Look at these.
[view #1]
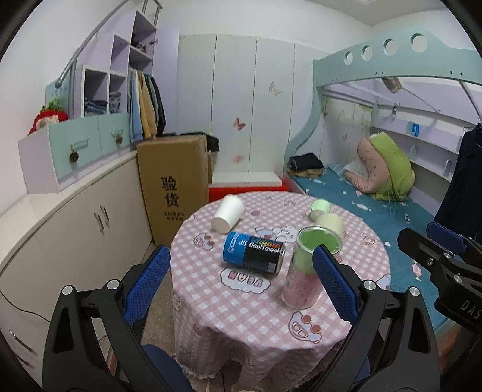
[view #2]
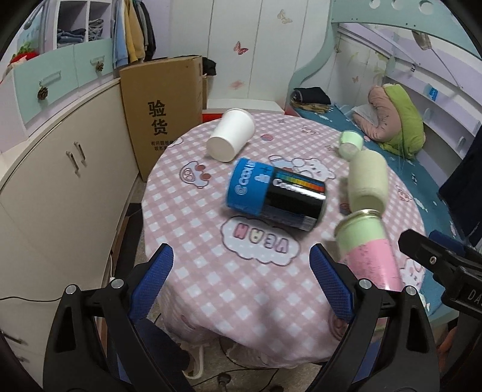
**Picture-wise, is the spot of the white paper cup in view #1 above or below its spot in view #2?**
below

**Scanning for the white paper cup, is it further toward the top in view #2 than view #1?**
yes

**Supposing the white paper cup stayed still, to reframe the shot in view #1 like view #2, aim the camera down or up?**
down

